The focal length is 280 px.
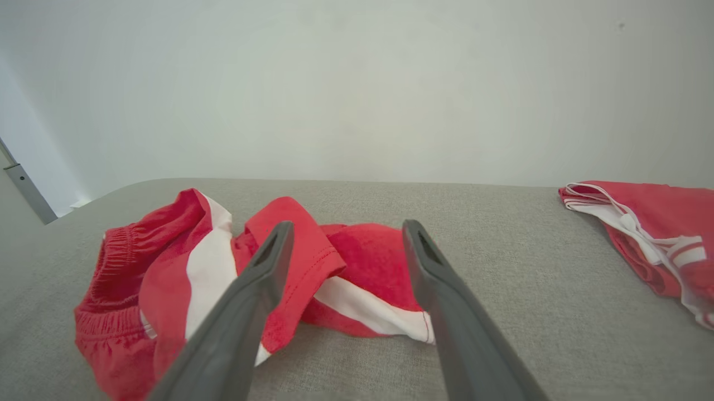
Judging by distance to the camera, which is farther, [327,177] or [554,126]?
[327,177]

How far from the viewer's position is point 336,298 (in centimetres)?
20.0

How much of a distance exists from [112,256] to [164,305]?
75 mm

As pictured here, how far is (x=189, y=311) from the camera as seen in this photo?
174mm

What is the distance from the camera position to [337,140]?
1.985 feet

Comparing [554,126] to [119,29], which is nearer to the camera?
[554,126]

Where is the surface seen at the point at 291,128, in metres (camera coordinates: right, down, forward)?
(-0.150, -0.213, 0.621)

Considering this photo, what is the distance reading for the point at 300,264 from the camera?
0.591ft

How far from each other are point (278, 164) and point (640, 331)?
67.2 cm

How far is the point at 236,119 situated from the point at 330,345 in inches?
24.56

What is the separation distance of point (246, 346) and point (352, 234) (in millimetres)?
146

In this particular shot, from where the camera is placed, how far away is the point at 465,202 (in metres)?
0.34

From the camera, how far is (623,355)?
165 mm

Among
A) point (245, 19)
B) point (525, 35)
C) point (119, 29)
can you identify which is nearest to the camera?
point (525, 35)

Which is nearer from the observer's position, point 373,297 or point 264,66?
point 373,297

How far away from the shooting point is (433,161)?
57.0 cm

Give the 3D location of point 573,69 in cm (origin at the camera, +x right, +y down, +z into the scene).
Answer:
(35.4, -25.1, 43.4)

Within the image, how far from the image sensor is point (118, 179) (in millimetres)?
868

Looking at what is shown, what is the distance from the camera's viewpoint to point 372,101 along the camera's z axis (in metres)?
0.54

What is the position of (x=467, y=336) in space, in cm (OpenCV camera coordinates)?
(2.7, 2.8, 6.6)

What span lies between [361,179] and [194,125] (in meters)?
0.45

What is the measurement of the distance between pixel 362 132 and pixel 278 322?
49.4 centimetres

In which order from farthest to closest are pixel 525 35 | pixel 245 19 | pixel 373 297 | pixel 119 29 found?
pixel 119 29, pixel 245 19, pixel 525 35, pixel 373 297
